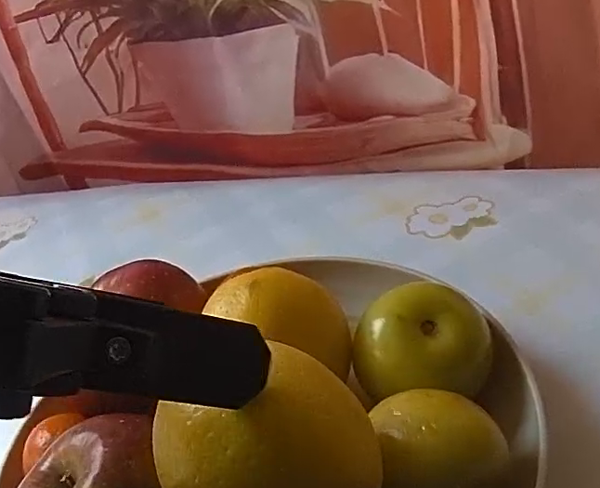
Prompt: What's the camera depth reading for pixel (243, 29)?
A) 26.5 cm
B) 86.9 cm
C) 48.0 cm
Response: C)

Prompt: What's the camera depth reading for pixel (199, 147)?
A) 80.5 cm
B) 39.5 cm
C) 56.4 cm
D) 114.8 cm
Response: C)

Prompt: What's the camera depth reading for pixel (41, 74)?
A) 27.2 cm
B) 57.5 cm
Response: B)

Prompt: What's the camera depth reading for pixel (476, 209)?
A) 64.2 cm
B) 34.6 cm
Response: B)

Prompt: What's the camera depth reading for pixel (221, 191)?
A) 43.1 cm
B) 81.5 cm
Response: A)

